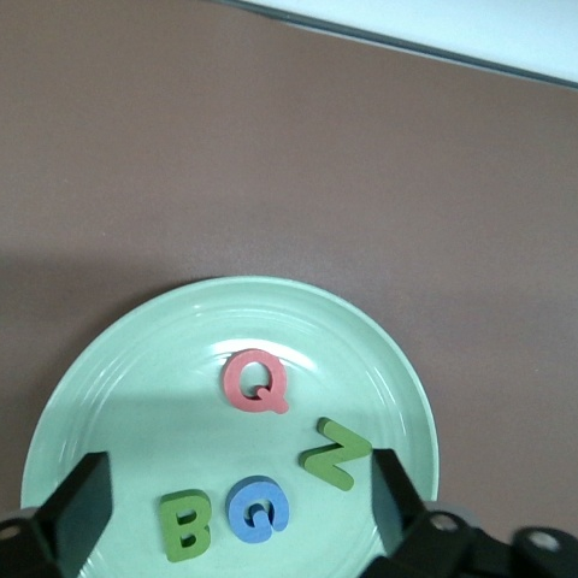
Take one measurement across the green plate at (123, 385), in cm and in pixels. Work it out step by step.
Real span ≈ 18.8 cm
Edge pixels: (36, 427), (435, 427)
Apparent span = 435 − 36 = 399 px
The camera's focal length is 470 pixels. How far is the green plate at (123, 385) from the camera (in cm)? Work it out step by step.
Depth = focal length × real span ÷ apparent span = 470 × 18.8 ÷ 399 = 22.1 cm
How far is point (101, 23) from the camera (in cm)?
23.0
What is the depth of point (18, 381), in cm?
21.9
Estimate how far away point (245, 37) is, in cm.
24.6
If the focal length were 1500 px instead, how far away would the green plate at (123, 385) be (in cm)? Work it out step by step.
Depth = focal length × real span ÷ apparent span = 1500 × 18.8 ÷ 399 = 70.7 cm
